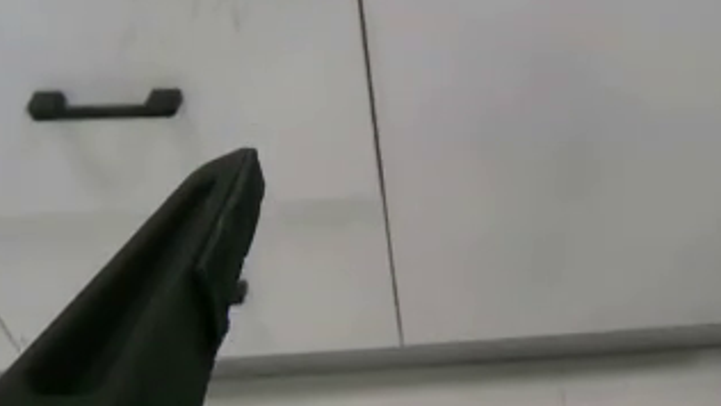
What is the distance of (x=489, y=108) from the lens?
56.6 centimetres

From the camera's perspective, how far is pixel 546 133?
57.9 centimetres

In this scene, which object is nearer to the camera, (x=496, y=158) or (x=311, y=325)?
(x=496, y=158)

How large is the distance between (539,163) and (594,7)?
139mm

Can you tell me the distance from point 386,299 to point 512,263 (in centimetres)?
12.3

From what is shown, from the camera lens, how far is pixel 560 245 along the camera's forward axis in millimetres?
655

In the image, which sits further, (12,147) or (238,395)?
(238,395)

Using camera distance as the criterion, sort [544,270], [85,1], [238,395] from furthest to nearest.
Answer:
[238,395] > [544,270] > [85,1]

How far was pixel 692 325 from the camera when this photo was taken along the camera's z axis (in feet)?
2.368

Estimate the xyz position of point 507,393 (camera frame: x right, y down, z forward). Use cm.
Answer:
(16.4, 21.2, 81.1)

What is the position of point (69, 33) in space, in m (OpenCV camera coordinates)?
(-0.189, -0.113, 0.543)

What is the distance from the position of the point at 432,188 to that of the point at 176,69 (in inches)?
8.32

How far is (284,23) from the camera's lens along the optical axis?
526 mm

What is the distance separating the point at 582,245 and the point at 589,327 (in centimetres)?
11.5

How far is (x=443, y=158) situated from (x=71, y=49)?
272mm

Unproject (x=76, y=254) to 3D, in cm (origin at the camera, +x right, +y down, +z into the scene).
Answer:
(-23.5, 4.4, 68.7)

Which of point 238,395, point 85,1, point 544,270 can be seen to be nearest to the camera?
point 85,1

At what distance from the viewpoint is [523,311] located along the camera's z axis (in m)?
0.713

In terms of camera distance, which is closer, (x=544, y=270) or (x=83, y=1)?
(x=83, y=1)

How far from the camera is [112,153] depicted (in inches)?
23.90

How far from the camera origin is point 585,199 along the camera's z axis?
62.1 cm

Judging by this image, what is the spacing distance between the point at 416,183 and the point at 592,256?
18.3cm

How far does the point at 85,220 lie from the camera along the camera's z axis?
658mm
